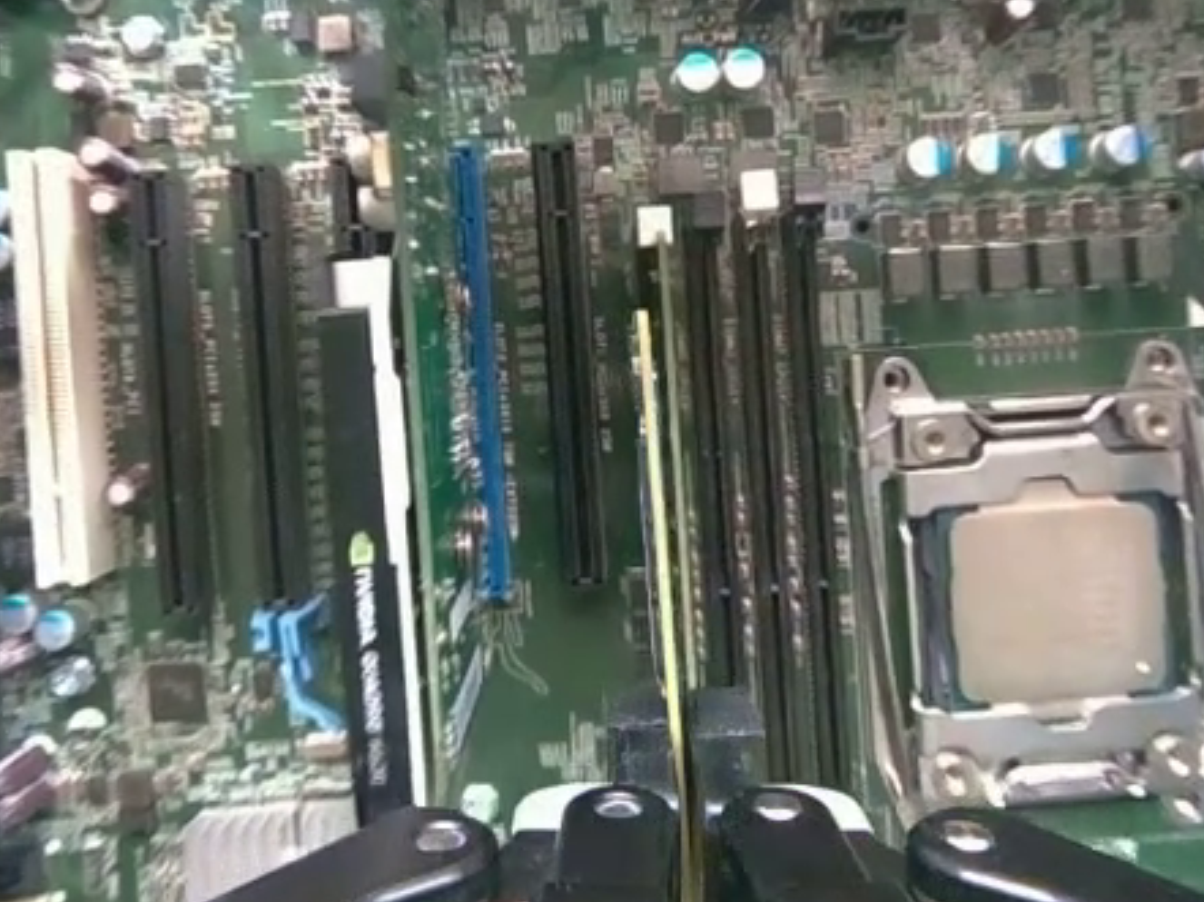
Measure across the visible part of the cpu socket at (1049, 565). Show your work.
True size ~ 8.3 cm
Opposite edges: (1041, 399), (1062, 799)
Size in the image = sqrt((1062 - 1041)**2 + (799 - 399)**2) = 401 px
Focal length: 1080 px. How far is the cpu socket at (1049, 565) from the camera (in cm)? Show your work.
Depth = focal length * true size / size in the image = 1080 * 8.3 / 401 = 22.4 cm
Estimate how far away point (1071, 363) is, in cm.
22.6
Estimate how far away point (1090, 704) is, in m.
0.220
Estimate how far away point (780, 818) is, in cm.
11.1
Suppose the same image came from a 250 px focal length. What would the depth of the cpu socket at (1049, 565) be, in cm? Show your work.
Depth = focal length * true size / size in the image = 250 * 8.3 / 401 = 5.2 cm
